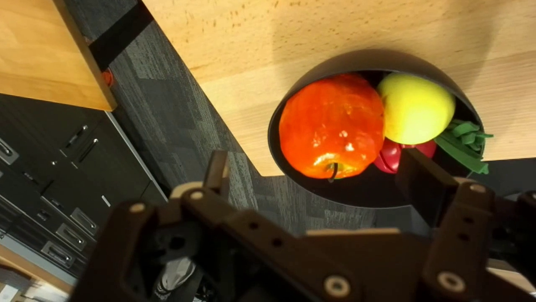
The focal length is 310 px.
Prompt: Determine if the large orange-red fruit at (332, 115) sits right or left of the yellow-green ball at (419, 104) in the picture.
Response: left

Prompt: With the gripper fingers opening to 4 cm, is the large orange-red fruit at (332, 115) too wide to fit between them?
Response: yes

